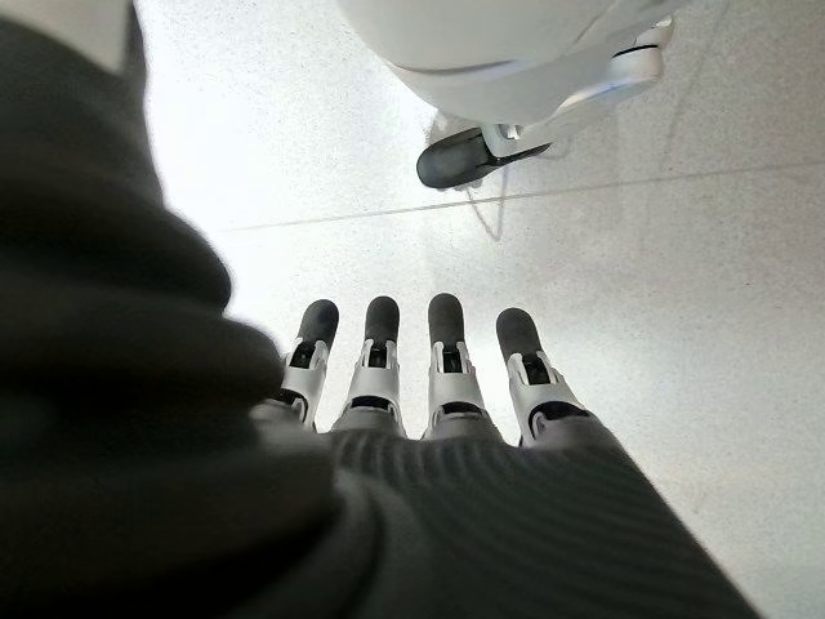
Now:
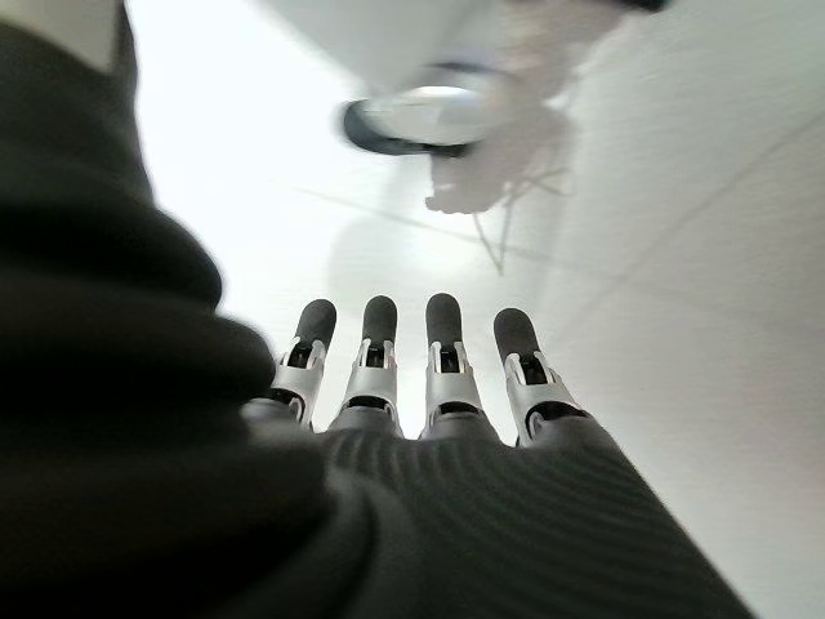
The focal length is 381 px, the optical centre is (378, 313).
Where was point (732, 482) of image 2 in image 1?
[795, 338]
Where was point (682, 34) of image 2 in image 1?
out of view
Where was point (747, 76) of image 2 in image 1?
out of view
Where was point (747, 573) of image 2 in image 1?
out of view
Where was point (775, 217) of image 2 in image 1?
[720, 65]
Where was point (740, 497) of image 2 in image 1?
[809, 349]
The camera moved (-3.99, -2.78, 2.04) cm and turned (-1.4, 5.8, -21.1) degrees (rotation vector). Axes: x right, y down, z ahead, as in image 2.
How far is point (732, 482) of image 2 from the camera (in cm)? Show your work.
Same point in image 1: (795, 338)
Lens distortion: too large to triangulate
Depth by eye ≈ 49.8 cm
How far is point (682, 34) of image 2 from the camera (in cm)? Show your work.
Same point in image 1: out of view, so can't triangulate
Depth by eye ≈ 36.4 cm
